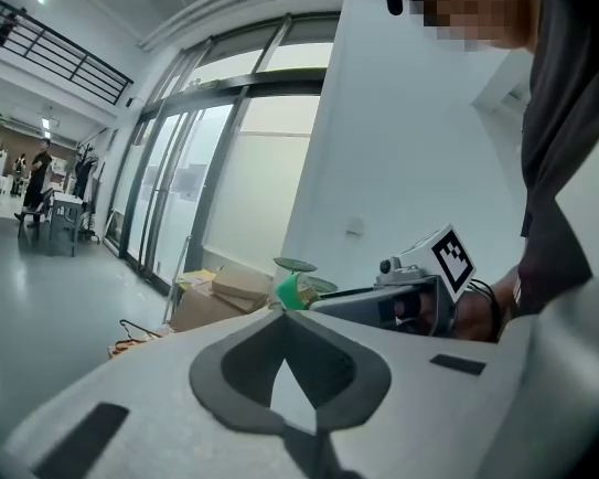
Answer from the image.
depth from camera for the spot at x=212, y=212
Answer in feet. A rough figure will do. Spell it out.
Five feet

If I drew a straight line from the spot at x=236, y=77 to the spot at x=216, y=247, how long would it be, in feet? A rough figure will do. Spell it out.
Seven feet

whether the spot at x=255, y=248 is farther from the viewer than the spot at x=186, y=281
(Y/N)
Y

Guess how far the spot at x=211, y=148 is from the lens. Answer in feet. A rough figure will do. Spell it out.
Five feet

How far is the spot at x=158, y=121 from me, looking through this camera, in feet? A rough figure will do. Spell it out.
Six feet

